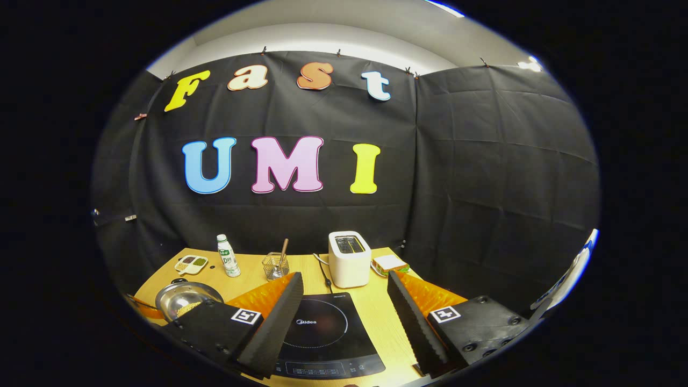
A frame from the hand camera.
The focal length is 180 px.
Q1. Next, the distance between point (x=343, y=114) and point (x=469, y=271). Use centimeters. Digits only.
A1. 130.2

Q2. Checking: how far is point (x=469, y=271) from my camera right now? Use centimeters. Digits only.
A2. 72.5

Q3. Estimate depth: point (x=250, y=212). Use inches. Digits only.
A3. 32.6

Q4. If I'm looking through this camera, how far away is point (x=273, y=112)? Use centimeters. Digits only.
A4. 76.2

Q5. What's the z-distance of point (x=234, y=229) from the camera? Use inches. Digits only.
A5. 31.9

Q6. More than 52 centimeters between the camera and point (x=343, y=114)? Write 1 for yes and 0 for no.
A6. 1

